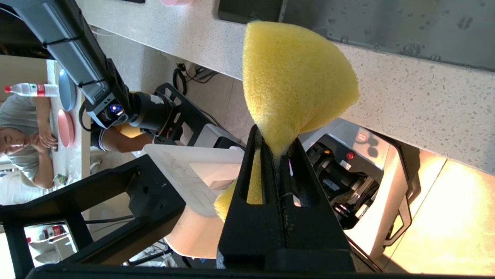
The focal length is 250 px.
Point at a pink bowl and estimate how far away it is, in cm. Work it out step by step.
Pixel: (66, 124)
Edge pixels: (64, 110), (68, 146)
Size in pixels = √((68 − 64)² + (146 − 110)²) = 36 px
Actual size ≈ 18.8 cm
Depth = focal length × actual size / size in pixels = 250 × 18.8 / 36 = 130.6 cm
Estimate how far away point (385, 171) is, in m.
0.892
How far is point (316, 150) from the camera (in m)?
1.099
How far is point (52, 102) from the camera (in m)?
1.481
